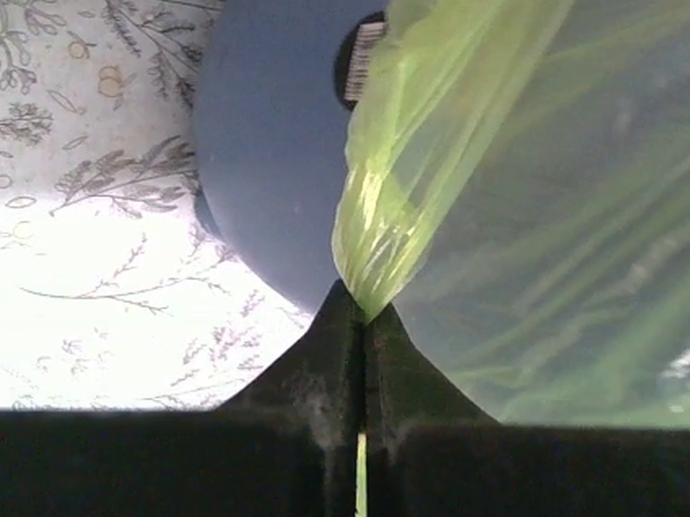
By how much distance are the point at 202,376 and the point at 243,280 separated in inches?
2.28

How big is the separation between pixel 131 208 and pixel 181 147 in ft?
0.130

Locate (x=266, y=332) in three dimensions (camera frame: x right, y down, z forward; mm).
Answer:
(-47, 44, 382)

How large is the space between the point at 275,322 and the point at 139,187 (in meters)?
0.120

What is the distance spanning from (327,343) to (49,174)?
0.735ft

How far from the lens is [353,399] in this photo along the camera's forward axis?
84mm

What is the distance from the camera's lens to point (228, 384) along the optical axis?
0.373 metres

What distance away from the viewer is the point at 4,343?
0.288m

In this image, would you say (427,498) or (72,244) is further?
(72,244)

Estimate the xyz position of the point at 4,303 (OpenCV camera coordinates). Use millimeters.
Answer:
(-150, 20, 283)

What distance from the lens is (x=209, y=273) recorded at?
0.347 m

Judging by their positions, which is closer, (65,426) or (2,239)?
(65,426)

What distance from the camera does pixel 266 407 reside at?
8.1 centimetres

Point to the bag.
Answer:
[615, 127]

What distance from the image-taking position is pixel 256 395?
8.5cm

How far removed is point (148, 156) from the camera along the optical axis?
30.9 centimetres

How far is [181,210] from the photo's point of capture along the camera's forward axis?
0.328 metres

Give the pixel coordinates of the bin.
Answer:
(280, 140)
